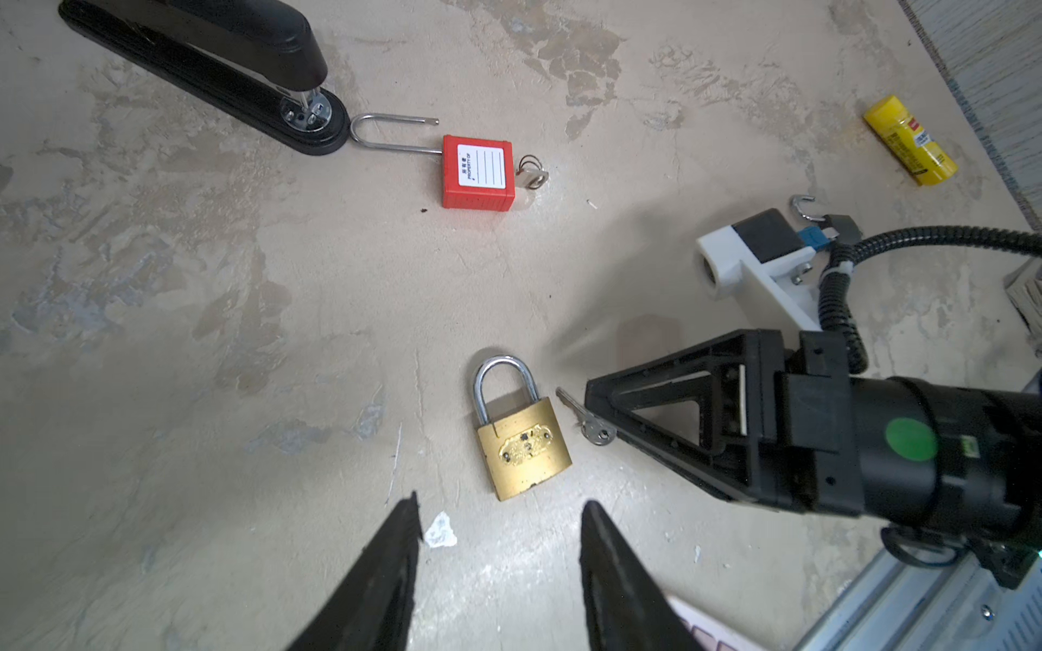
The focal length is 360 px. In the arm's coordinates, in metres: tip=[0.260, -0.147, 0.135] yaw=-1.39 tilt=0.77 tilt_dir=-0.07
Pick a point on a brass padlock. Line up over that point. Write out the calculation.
Brass padlock: at (522, 441)
Spot straight below the gripper: (446, 471)
Error right in the picture ≈ 0.040 m
Error up in the picture ≈ 0.015 m
Picture right, in the arm's axes = (cos(yaw), sin(yaw)) = (cos(-1.39), sin(-1.39)) = (0.180, -0.984)
Picture up, in the arm's axes = (-sin(yaw), cos(yaw)) = (0.984, 0.180)
Move = error right · picture right + error up · picture up = 0.040 · (0.180, -0.984) + 0.015 · (0.984, 0.180) = (0.022, -0.037) m
New position = tip + move = (0.260, -0.147) + (0.022, -0.037) = (0.282, -0.184) m
Distance to move = √(0.022² + (-0.037)²) = 0.043 m
Already lined up (within 0.02 m)? 0.043 ≥ 0.02, so no
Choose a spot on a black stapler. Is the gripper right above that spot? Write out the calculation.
Black stapler: at (236, 50)
Spot straight below the gripper: (446, 471)
Error right in the picture ≈ -0.113 m
Error up in the picture ≈ 0.189 m
Picture right, in the arm's axes = (cos(yaw), sin(yaw)) = (cos(-1.39), sin(-1.39)) = (0.180, -0.984)
Picture up, in the arm's axes = (-sin(yaw), cos(yaw)) = (0.984, 0.180)
Move = error right · picture right + error up · picture up = -0.113 · (0.180, -0.984) + 0.189 · (0.984, 0.180) = (0.166, 0.145) m
New position = tip + move = (0.260, -0.147) + (0.166, 0.145) = (0.426, -0.002) m
Distance to move = √(0.166² + 0.145²) = 0.220 m
Lined up (within 0.02 m)? 0.220 ≥ 0.02, so no
